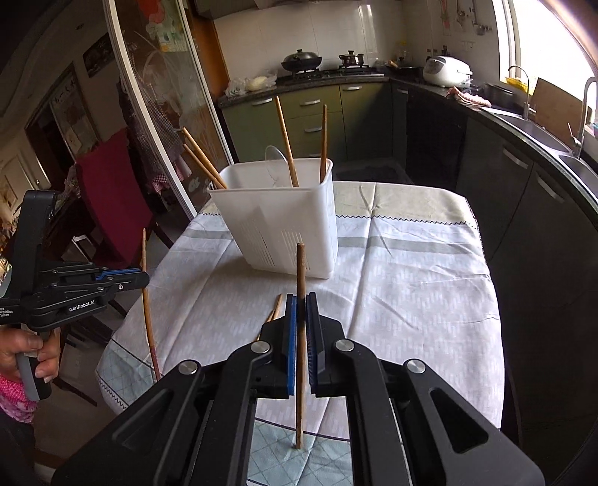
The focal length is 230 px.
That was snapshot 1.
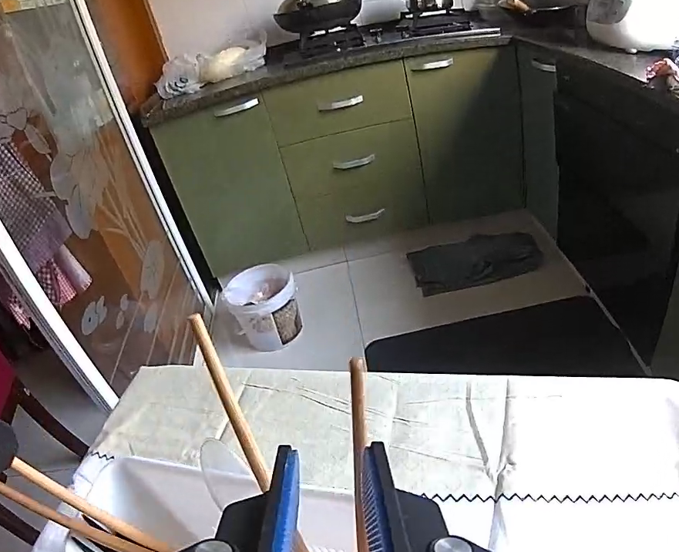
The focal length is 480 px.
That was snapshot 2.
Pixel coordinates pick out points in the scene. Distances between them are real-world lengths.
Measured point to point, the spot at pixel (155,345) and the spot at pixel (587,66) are 1387 mm apart.
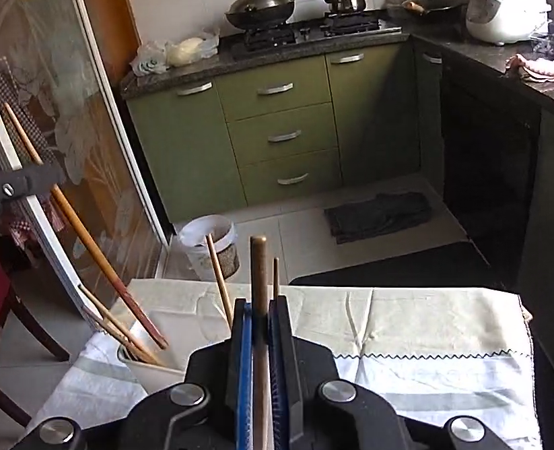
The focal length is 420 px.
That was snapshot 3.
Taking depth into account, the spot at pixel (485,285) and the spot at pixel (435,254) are 272 mm apart.
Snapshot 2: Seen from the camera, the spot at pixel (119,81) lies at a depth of 1355 mm.
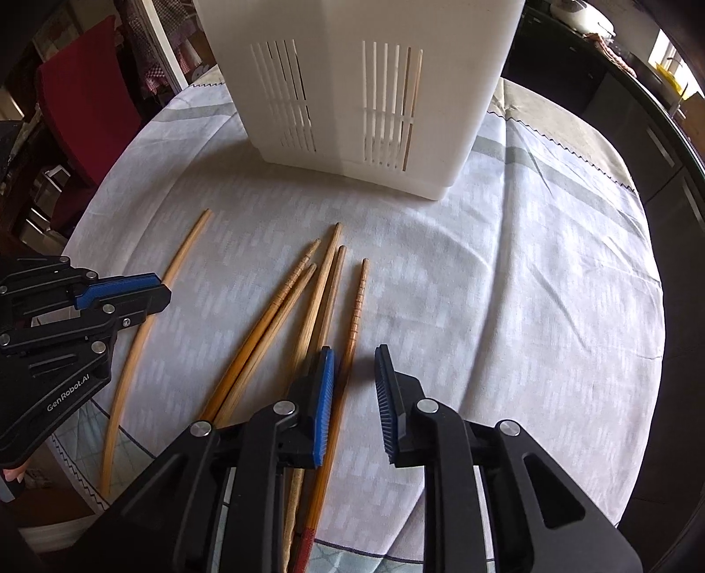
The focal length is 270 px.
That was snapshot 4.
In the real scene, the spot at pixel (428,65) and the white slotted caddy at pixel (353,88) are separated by 36 mm, point to point.
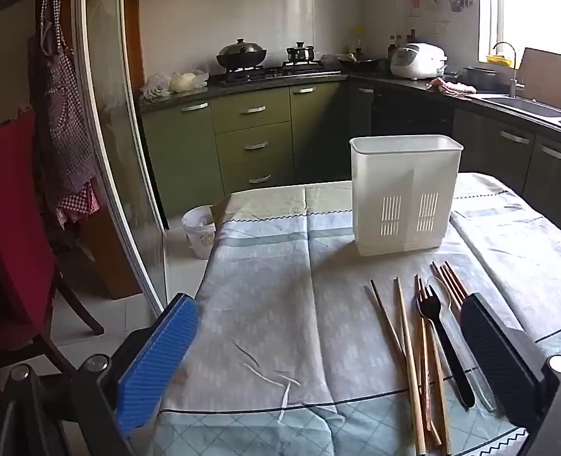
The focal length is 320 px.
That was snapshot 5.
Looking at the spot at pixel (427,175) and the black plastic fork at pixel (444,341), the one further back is the spot at pixel (427,175).
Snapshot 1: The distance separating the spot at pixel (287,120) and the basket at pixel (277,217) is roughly 1556 mm.
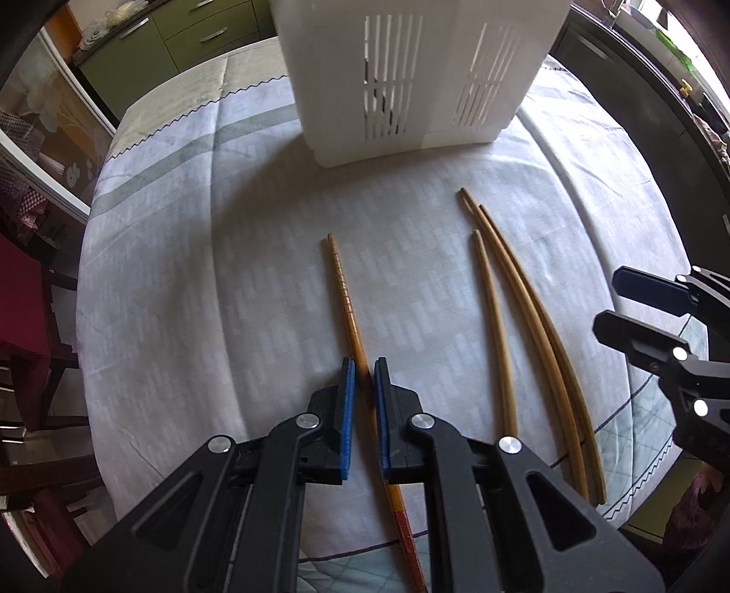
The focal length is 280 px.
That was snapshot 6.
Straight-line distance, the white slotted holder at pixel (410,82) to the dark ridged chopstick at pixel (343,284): 105 mm.
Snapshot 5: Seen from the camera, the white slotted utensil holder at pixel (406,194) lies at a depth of 380 mm.
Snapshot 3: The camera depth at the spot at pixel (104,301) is 1214 mm.
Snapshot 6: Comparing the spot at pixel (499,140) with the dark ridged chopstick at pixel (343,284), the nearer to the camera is the dark ridged chopstick at pixel (343,284).
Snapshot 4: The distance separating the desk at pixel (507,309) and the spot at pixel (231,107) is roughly 289 mm.
